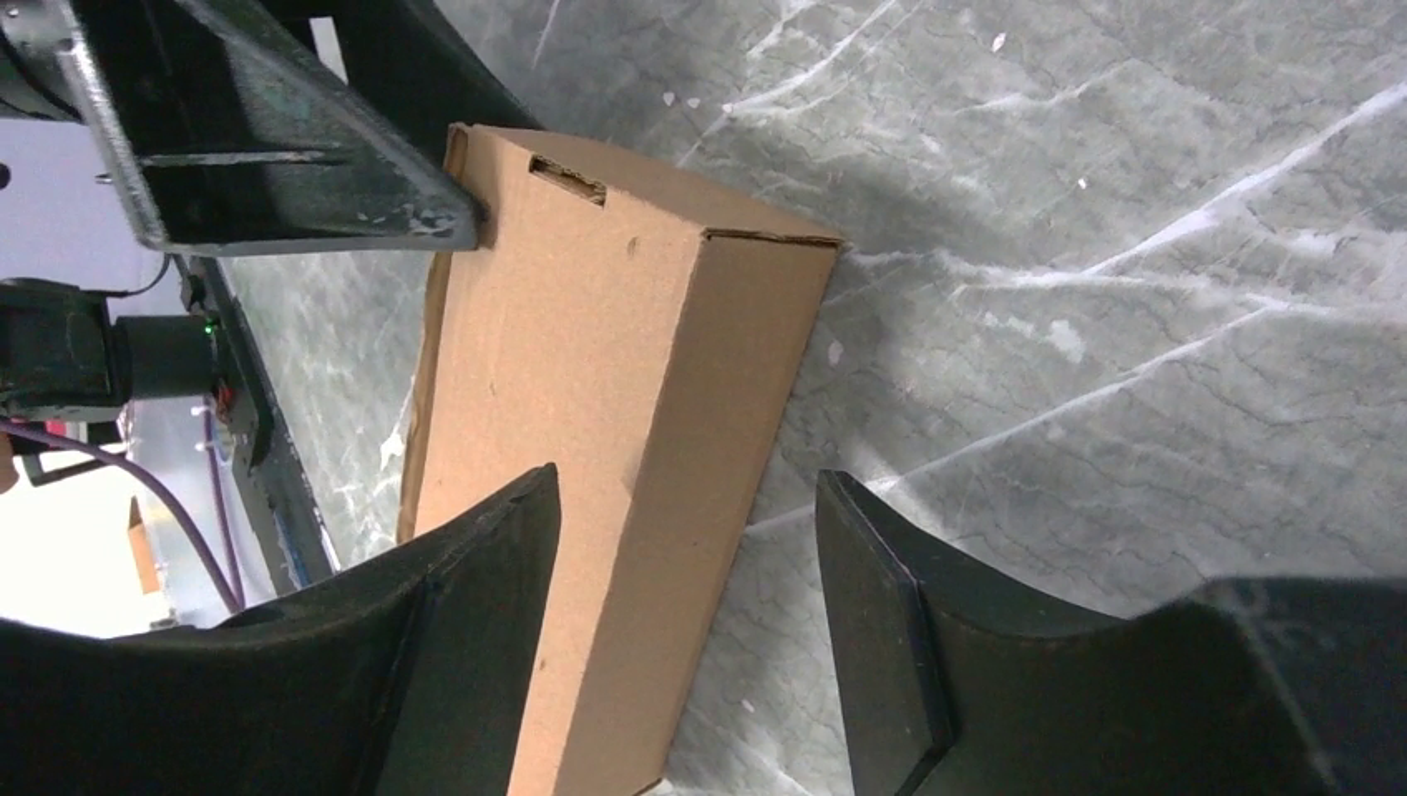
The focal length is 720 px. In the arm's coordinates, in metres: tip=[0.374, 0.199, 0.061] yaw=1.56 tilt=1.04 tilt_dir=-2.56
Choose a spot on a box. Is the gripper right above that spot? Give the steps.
Box: at (618, 324)
Going straight down, the gripper lands at: (825, 457)
Offset right in the image ≈ -0.016 m
Offset up in the image ≈ 0.033 m
Image right, in the arm's axes = (cos(yaw), sin(yaw)) = (cos(1.56), sin(1.56)) = (0.011, 1.000)
Image up, in the arm's axes = (-sin(yaw), cos(yaw)) = (-1.000, 0.011)
Move = offset right · image right + offset up · image up = -0.016 · (0.011, 1.000) + 0.033 · (-1.000, 0.011) = (-0.033, -0.016) m
New position = tip + move = (0.374, 0.199) + (-0.033, -0.016) = (0.341, 0.183) m
Length of the move = √((-0.033)² + (-0.016)²) = 0.037 m
Lined up (within 0.02 m)? 0.037 ≥ 0.02, so no
